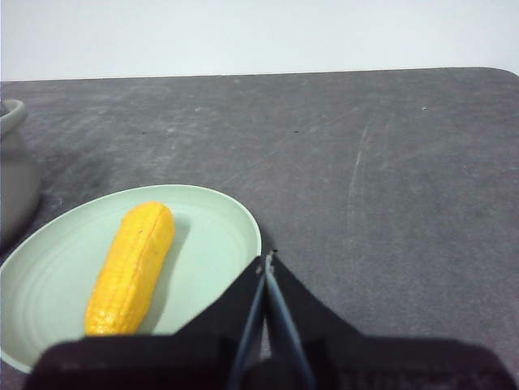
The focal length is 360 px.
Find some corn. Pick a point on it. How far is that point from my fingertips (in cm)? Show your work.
Where the fingertips would meet: pixel (265, 264), depth ≈ 13.4 cm
Corn: pixel (119, 301), depth ≈ 23.3 cm
Forward = object depth − fingertip depth = 23.3 − 13.4 = 9.9 cm
Right of the fingertips ≈ -9.3 cm
Down from the fingertips ≈ 4.2 cm
Straight-line distance = √(forward² + right² + down²) = √(9.9² + (-9.3)² + 4.2²) = 14.2 cm
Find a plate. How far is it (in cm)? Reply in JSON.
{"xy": [49, 275], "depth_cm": 30.0}
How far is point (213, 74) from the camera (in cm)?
78.0
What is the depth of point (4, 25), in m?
0.770
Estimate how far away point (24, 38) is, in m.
0.782
